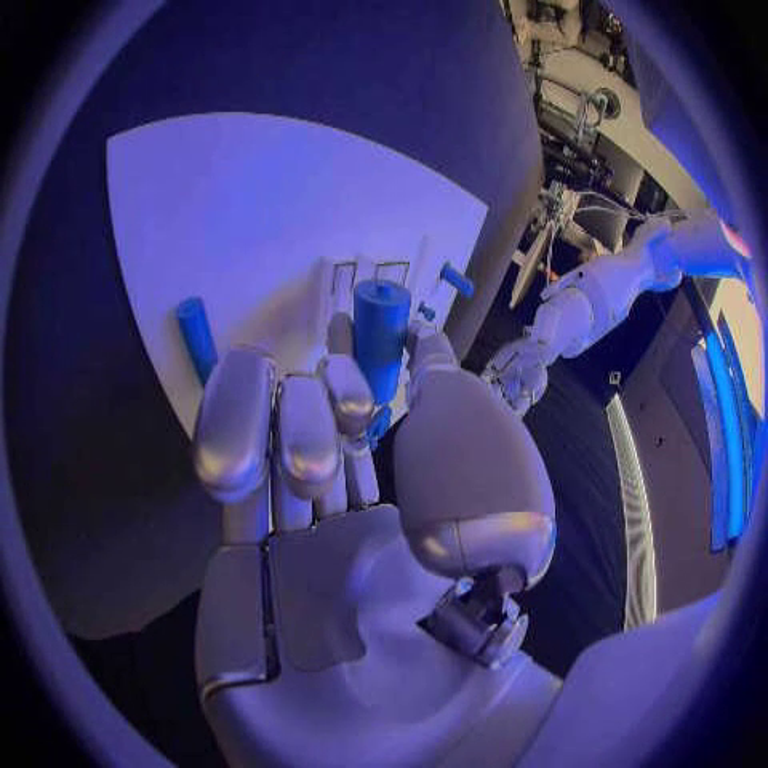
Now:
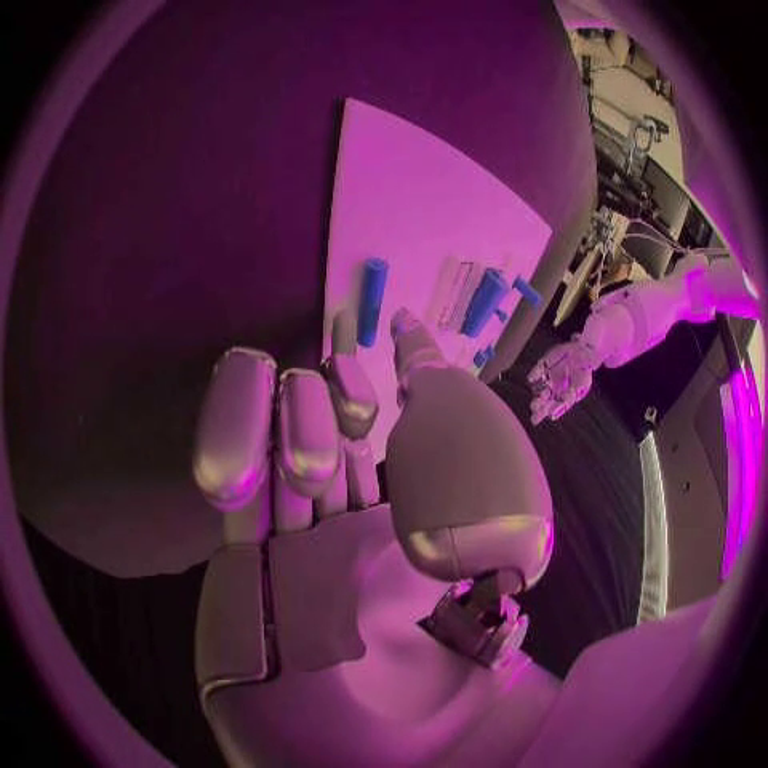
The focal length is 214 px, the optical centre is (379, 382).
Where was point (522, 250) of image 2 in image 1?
[447, 233]
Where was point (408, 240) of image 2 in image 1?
[243, 260]
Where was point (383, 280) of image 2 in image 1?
[197, 330]
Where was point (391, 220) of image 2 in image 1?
[206, 244]
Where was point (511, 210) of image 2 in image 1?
[418, 184]
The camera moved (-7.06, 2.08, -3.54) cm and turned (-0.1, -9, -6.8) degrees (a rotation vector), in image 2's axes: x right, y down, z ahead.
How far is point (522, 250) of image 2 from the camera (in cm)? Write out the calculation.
In image 1: (447, 233)
Lens distortion: too large to triangulate
Estimated depth ~ 24.1 cm
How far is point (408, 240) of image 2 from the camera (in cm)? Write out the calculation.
In image 1: (243, 260)
Lens distortion: too large to triangulate
Estimated depth ~ 13.8 cm
